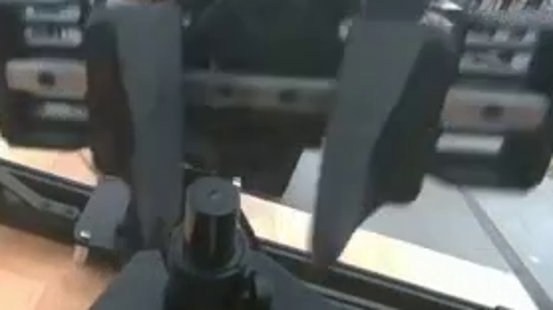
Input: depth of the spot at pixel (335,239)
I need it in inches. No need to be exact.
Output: 6 inches.
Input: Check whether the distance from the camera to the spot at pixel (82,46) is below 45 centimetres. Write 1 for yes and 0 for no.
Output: 1
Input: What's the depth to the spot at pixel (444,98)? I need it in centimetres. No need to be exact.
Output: Its depth is about 21 centimetres.
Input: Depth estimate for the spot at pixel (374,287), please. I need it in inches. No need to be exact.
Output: 23 inches.
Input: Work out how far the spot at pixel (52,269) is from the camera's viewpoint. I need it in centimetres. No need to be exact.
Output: 48 centimetres from the camera.
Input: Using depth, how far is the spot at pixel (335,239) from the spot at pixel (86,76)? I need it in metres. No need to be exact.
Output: It's about 0.09 metres.
